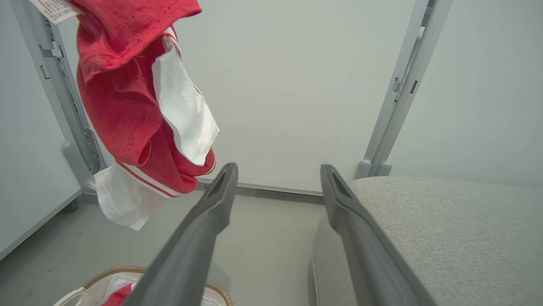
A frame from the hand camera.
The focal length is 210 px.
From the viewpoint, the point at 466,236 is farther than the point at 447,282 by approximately 2 inches.
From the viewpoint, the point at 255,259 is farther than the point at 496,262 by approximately 14 inches.
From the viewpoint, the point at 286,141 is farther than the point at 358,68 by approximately 5 inches.
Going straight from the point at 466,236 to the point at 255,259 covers 20 inches.
